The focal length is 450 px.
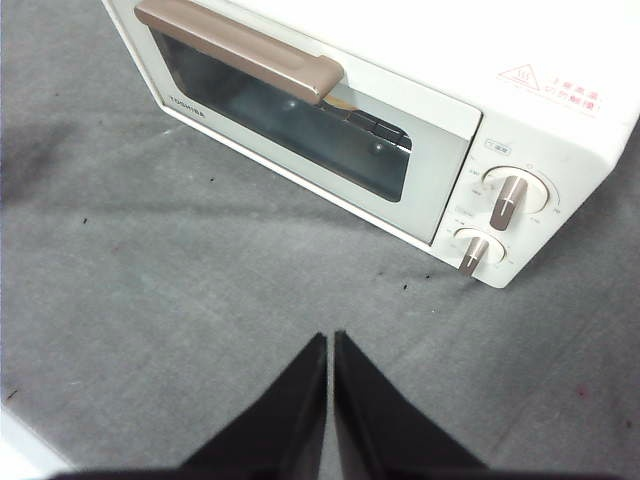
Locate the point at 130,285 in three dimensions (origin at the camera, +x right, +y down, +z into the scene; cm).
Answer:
(-17.5, 4.2, 40.1)

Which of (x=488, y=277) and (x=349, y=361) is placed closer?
(x=349, y=361)

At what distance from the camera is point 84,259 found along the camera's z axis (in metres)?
0.414

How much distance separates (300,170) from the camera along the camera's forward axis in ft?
1.337

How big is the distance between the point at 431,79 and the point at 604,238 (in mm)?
280

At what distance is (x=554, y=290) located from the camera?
0.389 m

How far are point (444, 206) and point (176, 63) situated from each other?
0.255 m

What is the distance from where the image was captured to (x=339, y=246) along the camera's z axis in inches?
16.26

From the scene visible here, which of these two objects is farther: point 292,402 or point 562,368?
point 562,368

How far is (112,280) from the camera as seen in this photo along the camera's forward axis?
1.326ft

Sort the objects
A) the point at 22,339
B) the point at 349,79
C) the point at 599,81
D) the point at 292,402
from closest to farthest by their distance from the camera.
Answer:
the point at 292,402, the point at 599,81, the point at 349,79, the point at 22,339

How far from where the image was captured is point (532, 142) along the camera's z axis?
0.221 metres

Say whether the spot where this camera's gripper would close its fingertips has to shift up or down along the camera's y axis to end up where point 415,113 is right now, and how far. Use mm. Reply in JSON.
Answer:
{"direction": "up", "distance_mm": 99}

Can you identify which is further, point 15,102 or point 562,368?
point 15,102

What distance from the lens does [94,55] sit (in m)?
0.528

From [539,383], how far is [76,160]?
47.7 centimetres

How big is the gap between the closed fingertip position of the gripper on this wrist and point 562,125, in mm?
160

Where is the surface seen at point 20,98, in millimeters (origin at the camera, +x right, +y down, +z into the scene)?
(-342, -156, 503)

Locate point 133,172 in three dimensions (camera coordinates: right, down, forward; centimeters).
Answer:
(-19.5, -6.6, 45.4)

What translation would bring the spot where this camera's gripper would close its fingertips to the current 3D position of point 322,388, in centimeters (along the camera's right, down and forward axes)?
(-0.2, 0.5, -1.9)

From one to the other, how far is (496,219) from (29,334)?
38.2cm

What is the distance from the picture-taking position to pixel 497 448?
337 mm

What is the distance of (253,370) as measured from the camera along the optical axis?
36.7 centimetres

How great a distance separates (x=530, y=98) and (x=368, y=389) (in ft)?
0.599

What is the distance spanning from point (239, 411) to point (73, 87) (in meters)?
0.404

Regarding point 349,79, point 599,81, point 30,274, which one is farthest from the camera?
point 30,274

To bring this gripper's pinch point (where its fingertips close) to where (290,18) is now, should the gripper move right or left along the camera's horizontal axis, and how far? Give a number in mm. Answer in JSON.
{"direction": "left", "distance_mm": 22}
